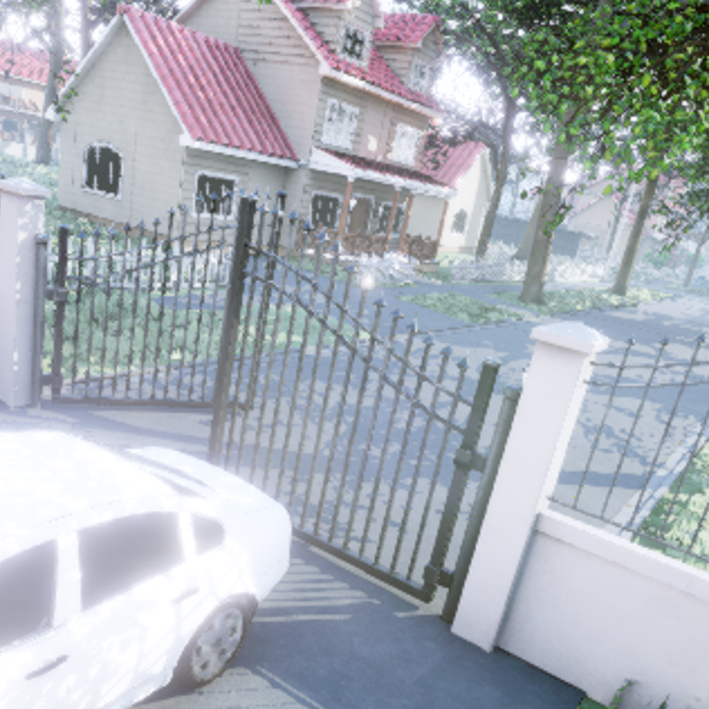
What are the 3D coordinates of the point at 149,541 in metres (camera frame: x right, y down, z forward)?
(-1.31, 1.20, 4.39)

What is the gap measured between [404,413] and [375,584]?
17.8 ft

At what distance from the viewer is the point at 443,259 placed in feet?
134

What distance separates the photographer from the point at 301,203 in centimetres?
2659

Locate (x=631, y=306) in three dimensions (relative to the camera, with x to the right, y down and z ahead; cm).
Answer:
(1394, -214, 3784)

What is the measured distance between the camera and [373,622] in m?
5.57

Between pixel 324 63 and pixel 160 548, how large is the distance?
2349cm

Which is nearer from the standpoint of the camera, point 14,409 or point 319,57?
point 14,409

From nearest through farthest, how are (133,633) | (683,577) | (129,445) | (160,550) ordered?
(133,633) → (160,550) → (683,577) → (129,445)

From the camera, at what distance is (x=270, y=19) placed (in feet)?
87.4

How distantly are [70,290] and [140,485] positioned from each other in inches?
450

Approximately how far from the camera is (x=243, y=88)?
25931mm

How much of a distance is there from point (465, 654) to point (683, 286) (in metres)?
64.1

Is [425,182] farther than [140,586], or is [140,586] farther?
[425,182]

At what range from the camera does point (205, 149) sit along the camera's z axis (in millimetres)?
22576

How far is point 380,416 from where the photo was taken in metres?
11.1

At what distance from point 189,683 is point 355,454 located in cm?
516

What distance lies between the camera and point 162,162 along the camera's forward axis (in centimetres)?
2315

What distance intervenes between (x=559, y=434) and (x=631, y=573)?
111 cm

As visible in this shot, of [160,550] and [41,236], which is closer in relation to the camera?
[160,550]

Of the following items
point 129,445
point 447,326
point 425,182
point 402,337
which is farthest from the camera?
point 425,182

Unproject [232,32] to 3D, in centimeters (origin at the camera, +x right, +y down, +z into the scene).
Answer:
(-448, -1131, 2760)

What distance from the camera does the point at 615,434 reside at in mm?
12837
